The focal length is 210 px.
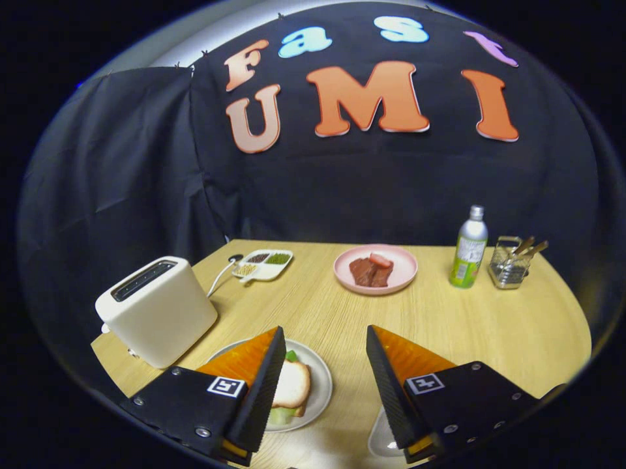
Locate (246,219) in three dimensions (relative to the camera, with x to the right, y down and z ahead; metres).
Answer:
(-0.342, -0.087, 1.054)

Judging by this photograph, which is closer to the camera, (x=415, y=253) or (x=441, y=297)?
(x=441, y=297)

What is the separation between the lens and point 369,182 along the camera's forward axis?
0.634 metres

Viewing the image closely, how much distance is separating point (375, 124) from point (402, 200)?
28.2cm

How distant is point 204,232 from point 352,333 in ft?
3.289

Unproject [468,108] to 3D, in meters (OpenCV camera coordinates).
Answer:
(0.437, -0.431, 0.380)

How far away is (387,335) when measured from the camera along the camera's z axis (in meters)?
0.116

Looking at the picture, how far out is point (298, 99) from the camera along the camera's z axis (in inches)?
23.72

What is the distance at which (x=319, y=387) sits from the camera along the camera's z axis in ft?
0.669

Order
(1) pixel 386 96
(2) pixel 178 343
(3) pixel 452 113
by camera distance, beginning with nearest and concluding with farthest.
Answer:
1. (2) pixel 178 343
2. (3) pixel 452 113
3. (1) pixel 386 96

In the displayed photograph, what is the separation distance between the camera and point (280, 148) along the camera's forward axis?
737mm

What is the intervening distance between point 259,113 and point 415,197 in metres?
0.681

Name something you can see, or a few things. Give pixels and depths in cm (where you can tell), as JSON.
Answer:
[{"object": "wire-mesh holder", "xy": [508, 266]}, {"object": "pink plate", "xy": [404, 277], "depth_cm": 41.9}, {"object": "white divided dish", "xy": [265, 264], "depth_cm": 56.4}, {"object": "light wooden table", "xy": [489, 326], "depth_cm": 23.4}, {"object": "white cord", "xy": [220, 275]}, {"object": "bottle", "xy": [468, 249], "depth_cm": 30.1}]

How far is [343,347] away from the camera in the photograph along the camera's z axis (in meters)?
0.286

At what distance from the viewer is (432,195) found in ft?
1.828

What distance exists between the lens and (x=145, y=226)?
2.615ft

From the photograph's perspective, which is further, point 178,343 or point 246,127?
point 246,127

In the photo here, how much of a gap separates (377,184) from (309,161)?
252 millimetres
